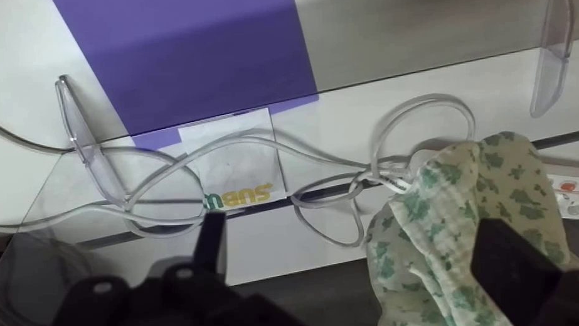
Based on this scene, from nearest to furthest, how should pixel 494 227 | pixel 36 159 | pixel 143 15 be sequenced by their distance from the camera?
pixel 494 227 < pixel 143 15 < pixel 36 159

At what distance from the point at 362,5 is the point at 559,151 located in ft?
1.310

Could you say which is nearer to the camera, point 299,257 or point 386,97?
point 386,97

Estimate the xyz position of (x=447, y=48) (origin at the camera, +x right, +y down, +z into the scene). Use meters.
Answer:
(0.202, -0.147, 0.608)

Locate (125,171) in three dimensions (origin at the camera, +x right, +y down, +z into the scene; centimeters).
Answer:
(-23.6, 1.3, 65.1)

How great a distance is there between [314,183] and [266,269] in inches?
7.92

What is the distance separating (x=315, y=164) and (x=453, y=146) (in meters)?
0.372

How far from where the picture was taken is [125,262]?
754mm

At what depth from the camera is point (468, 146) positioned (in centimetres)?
31.6

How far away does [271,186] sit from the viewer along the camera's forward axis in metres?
0.690

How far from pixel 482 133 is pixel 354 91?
0.700 feet

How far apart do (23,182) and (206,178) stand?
0.859ft

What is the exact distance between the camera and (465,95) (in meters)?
0.651

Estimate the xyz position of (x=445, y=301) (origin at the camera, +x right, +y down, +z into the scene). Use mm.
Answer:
(91, 81, 271)

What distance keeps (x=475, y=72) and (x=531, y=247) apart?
54.8 centimetres

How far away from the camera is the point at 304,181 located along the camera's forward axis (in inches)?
27.52

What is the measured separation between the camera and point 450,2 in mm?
574

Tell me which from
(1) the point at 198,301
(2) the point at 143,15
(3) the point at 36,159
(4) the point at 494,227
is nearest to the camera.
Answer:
(1) the point at 198,301

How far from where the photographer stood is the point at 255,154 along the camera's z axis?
653 millimetres

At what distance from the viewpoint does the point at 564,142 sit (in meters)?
0.716

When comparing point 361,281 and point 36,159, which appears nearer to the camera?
point 36,159

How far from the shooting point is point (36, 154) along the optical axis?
62.1cm

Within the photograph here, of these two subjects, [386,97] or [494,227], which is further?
[386,97]
